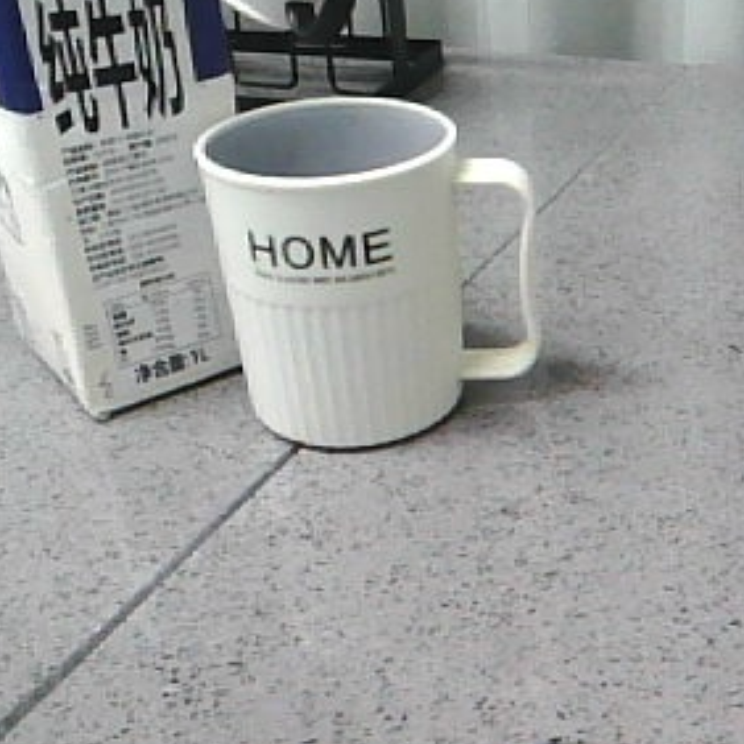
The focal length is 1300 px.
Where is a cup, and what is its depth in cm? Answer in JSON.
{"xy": [333, 215], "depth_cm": 38.9}
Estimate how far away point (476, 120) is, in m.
0.721
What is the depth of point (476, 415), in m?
0.458
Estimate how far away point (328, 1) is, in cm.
67.5
